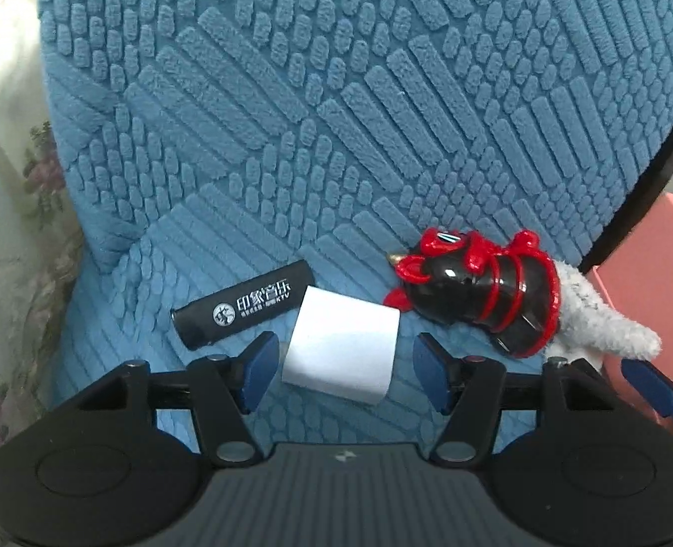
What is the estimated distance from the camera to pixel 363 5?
11.5 cm

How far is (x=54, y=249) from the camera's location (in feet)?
0.55

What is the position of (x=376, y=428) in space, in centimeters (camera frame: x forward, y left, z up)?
(18.3, -2.1, -8.1)

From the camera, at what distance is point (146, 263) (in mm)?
201

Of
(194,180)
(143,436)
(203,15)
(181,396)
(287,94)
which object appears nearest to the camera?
(143,436)

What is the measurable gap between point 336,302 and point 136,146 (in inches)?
4.98

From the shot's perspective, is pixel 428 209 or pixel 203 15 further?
pixel 428 209

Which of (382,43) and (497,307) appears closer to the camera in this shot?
(382,43)

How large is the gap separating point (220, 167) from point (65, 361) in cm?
13.8

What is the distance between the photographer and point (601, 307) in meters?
0.19

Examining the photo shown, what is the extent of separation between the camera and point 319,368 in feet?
0.56

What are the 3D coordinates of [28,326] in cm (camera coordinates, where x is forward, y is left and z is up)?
(14.2, 15.9, -3.0)

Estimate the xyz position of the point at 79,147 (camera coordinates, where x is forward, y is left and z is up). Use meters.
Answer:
(0.142, 0.126, 0.059)

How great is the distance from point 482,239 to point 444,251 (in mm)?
27

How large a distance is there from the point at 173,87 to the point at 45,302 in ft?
0.44

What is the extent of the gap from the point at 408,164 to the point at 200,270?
0.13 meters

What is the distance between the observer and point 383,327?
0.613ft

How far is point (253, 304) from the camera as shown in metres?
0.20

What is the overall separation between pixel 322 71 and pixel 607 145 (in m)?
0.17

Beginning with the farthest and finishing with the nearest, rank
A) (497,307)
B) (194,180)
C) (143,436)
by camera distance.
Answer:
(497,307)
(194,180)
(143,436)

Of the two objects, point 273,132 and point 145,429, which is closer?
point 145,429

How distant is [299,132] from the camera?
15.8 centimetres

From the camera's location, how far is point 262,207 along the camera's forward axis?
0.614 ft
